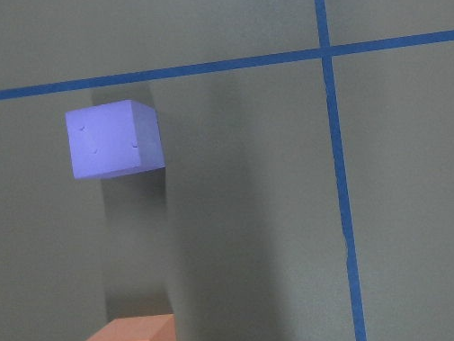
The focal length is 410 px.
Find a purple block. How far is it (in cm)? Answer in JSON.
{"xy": [114, 136], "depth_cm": 36.2}
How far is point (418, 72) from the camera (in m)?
0.412
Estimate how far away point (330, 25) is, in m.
0.421
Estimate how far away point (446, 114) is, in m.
0.408
